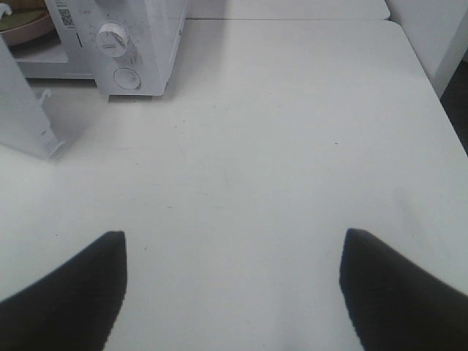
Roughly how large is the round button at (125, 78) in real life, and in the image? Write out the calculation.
Real span ≈ 3.5 cm
Endpoints: (114, 78), (140, 78)
Span in the image = 140 − 114 = 26 px
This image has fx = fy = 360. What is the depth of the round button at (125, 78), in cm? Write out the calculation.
Depth = focal length × real span ÷ span in the image = 360 × 3.5 ÷ 26 = 48.5 cm
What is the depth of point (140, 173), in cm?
45.4
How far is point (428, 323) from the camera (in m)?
0.073
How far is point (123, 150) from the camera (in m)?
0.479
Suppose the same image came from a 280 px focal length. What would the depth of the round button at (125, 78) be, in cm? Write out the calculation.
Depth = focal length × real span ÷ span in the image = 280 × 3.5 ÷ 26 = 37.7 cm
